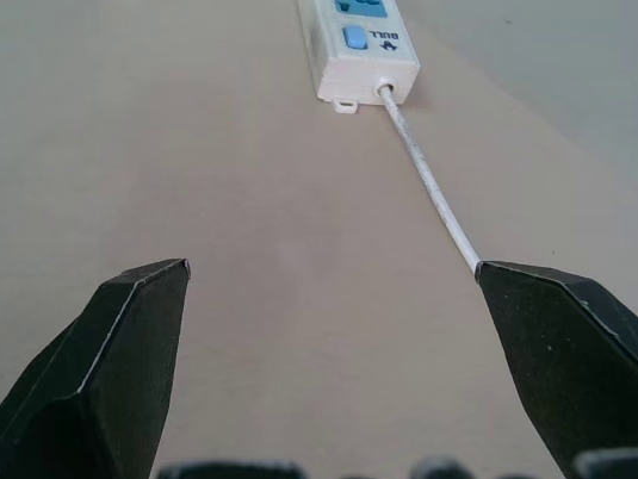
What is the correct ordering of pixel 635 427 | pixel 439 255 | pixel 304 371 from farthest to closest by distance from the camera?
pixel 439 255, pixel 304 371, pixel 635 427

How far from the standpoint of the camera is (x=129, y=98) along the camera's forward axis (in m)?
0.26

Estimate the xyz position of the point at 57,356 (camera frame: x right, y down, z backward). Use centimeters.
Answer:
(-3.5, 1.6, -6.1)

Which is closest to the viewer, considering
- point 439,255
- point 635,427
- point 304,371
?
point 635,427

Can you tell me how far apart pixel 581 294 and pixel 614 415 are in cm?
1.7

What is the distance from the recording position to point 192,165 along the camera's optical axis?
246mm

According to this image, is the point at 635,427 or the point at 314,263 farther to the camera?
the point at 314,263

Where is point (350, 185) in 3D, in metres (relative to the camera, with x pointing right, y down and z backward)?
(0.018, -0.031, -0.269)

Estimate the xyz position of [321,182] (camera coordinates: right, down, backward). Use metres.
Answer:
(0.001, -0.032, -0.264)

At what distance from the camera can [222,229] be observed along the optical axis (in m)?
0.23

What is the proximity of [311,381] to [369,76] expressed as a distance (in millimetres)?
185

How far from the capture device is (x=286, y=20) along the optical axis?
33.6 centimetres

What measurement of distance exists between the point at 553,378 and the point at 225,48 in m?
0.28

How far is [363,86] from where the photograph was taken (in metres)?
0.29

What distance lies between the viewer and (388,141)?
298 millimetres

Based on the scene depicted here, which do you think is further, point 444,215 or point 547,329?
point 444,215

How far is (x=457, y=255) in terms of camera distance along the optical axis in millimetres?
265

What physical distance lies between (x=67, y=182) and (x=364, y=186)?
0.16 m

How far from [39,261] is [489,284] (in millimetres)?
184

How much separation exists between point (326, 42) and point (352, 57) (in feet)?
0.06

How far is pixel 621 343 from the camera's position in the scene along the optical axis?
6.5 centimetres

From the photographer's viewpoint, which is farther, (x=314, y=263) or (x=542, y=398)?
(x=314, y=263)

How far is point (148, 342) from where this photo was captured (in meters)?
0.08
